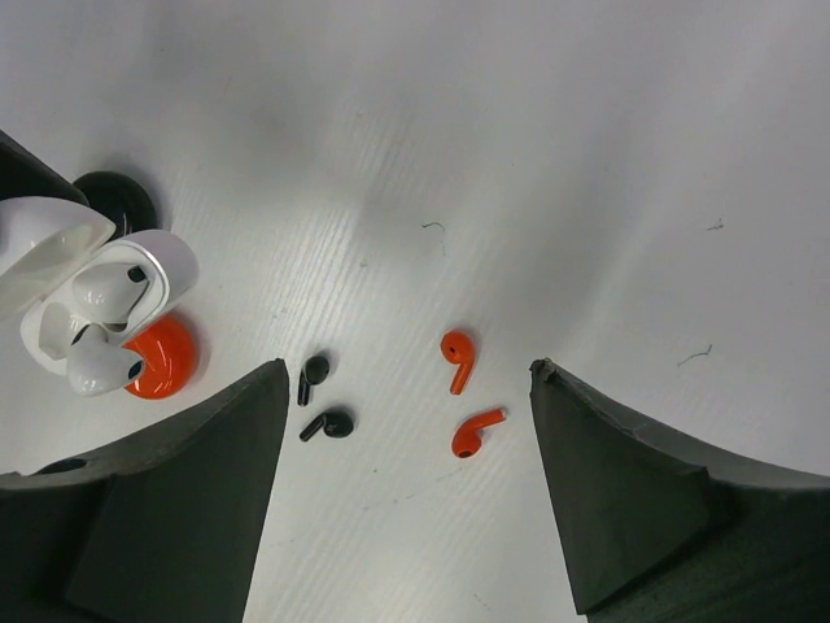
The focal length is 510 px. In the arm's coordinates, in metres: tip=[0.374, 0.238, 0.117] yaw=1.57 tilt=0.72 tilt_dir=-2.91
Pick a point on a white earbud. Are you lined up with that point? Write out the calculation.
White earbud: pixel (99, 366)
Going straight down, the gripper lands at: (451, 308)
Gap right in the picture: about -0.066 m
Gap up in the picture: about 0.009 m (measured parallel to the ground, though from here the point appears below the landing spot)
Picture right, in the arm's axes = (cos(yaw), sin(yaw)) = (cos(1.57), sin(1.57)) = (0.001, 1.000)
Picture up, in the arm's axes = (-sin(yaw), cos(yaw)) = (-1.000, 0.001)
Move = gap right * picture right + gap up * picture up = -0.066 * (0.001, 1.000) + 0.009 * (-1.000, 0.001) = (-0.009, -0.066) m
Goal = tip + move = (0.374, 0.238) + (-0.009, -0.066) = (0.365, 0.172) m
Length of the move = sqrt((-0.009)^2 + (-0.066)^2) = 0.067 m
Lined up (within 0.02 m)? 0.067 >= 0.02, so no
